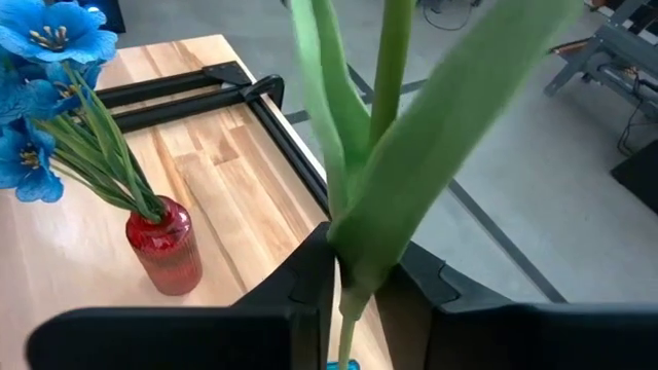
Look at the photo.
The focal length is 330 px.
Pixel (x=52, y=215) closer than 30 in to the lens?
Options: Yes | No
Yes
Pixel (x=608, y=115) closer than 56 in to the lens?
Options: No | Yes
No
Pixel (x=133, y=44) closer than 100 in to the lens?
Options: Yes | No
Yes
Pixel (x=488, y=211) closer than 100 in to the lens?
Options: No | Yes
Yes
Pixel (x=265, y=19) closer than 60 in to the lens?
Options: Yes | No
No
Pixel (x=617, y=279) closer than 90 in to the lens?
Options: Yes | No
Yes
